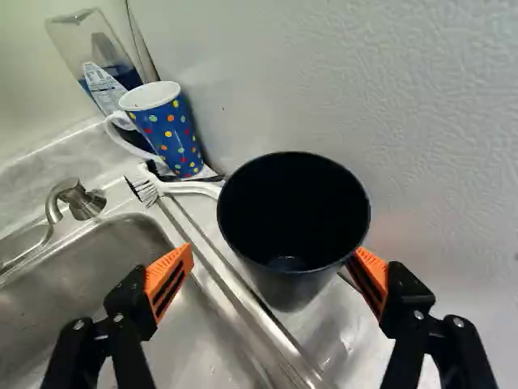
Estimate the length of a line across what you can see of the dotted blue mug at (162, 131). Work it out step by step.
Actual size ~ 12.5 cm
Endpoints: (118, 144), (192, 123)
Size in pixels = sqrt((192 - 118)**2 + (144 - 123)**2) = 77 px
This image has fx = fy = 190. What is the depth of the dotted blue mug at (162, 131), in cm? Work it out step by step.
Distance = focal length * actual size / size in pixels = 190 * 12.5 / 77 = 30.8 cm
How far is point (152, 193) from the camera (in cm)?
32.0
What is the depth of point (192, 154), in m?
0.343
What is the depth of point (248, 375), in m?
0.198
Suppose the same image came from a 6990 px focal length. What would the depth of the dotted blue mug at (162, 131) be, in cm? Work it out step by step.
Distance = focal length * actual size / size in pixels = 6990 * 12.5 / 77 = 1134.7 cm
